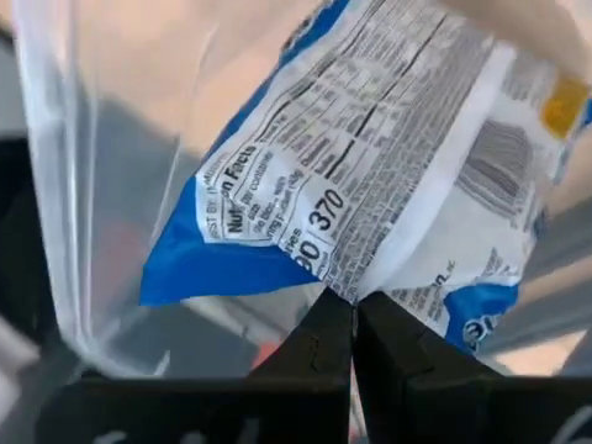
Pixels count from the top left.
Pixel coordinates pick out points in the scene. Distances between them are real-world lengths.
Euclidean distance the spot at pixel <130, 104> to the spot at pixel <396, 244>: 0.25 metres.
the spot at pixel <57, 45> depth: 0.27 metres.
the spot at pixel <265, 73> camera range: 0.23 metres.
